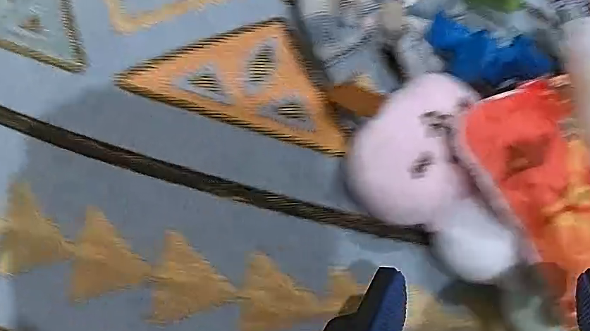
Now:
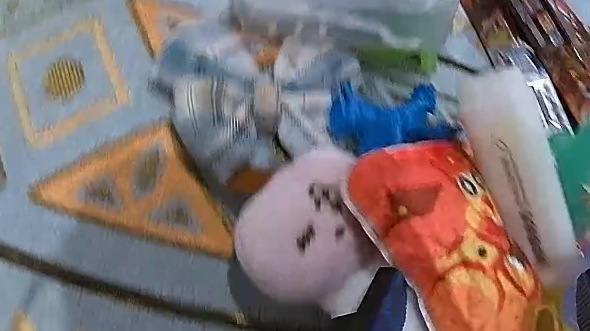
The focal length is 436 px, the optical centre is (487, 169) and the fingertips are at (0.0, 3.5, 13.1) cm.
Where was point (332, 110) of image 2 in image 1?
[433, 29]
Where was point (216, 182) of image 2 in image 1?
[329, 82]
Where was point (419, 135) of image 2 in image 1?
[522, 69]
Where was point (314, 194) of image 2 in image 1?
[431, 119]
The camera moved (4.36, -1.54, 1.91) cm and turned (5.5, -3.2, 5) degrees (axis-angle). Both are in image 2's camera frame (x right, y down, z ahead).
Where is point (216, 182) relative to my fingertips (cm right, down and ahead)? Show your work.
Match in image 1: (329, 82)
Lens distortion: too large to triangulate
Depth: about 12.6 cm
Right of the camera: about -9.1 cm
Down from the camera: about 0.4 cm
Offset = (right, down, depth) - fingertips = (-9.1, 0.4, 12.6) - (0.0, 3.5, 13.1) = (-9.1, -3.1, -0.5) cm
Between the fingers? no
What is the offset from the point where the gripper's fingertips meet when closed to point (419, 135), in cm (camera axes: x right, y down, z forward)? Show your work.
Match in image 1: (522, 69)
Lens distortion: small
With the camera's turn undone = (522, 69) rotated by (-5.5, 3.2, -5) degrees = (539, 108)
Parallax in x = 539 - 419 = 120 px
Pixels from centre = 539 - 487 = 52 px
Depth = (focal length * move right - pixels from centre * move ahead) / parallax = (436 * 4.36 - 52 * 1.91) / 120 = (1900.96 - 99.32) / 120 = 1801.64 / 120 = 15.0 cm
Right of the camera = (x - centre x) * depth / focal length = (419 - 487) * 15.0 / 436 = -2.3 cm
Down from the camera = (y - centre y) * depth / focal length = (135 - 169) * 15.0 / 436 = -1.2 cm
Offset = (right, down, depth) - fingertips = (-2.3, -1.2, 15.0) - (0.0, 3.5, 13.1) = (-2.3, -4.7, 1.9) cm
Between the fingers? no
